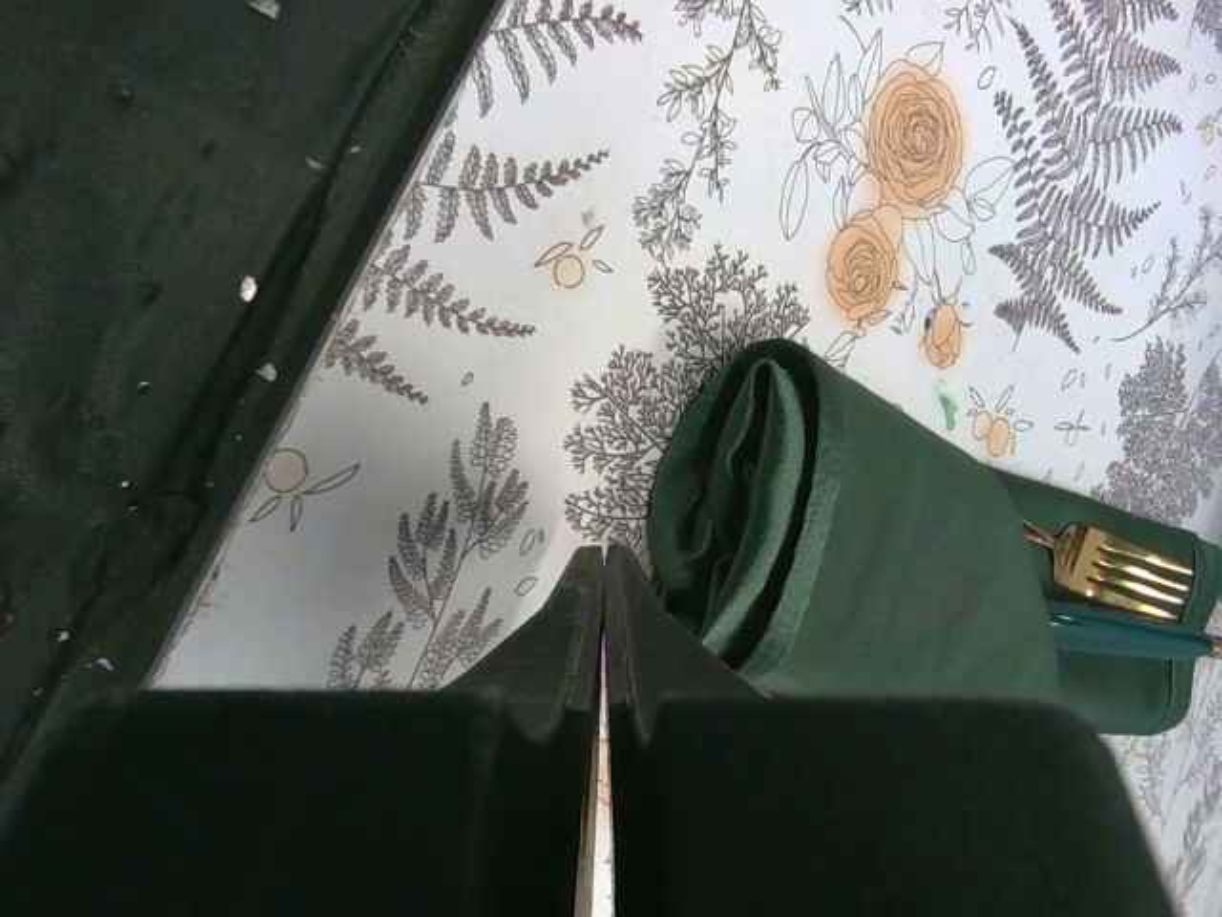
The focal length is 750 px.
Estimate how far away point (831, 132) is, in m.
0.196
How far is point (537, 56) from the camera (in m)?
0.157
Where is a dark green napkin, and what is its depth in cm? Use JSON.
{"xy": [837, 553], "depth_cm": 17.1}
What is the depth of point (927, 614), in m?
0.198
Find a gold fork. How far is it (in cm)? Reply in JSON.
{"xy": [1104, 568], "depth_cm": 25.7}
